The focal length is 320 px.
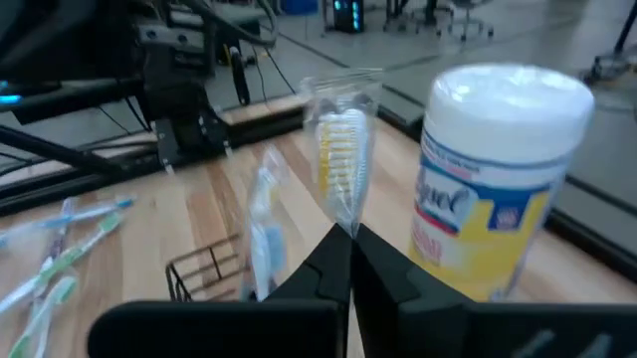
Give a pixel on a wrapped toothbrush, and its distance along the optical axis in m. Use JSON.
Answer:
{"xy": [344, 158], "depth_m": 0.096}

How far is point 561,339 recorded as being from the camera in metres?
0.035

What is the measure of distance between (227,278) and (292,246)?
0.086m

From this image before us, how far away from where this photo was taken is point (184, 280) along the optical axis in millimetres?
375

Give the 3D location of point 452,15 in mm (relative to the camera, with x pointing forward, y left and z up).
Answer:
(4512, -1891, 2321)

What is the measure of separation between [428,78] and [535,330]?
11.407ft

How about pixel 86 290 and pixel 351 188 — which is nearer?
pixel 351 188

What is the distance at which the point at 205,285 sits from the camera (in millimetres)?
368

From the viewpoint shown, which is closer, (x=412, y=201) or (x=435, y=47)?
(x=412, y=201)

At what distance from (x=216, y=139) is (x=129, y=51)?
383 mm

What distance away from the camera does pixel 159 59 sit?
0.236m

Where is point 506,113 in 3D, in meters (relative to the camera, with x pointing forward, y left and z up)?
(0.198, -0.116, 0.041)

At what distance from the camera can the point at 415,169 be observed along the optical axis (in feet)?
1.693

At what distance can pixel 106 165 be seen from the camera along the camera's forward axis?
53.4 centimetres

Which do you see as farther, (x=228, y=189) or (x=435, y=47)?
(x=435, y=47)

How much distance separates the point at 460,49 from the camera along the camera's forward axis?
3.799m

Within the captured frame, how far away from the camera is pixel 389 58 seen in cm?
372.2

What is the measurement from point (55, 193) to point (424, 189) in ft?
1.872
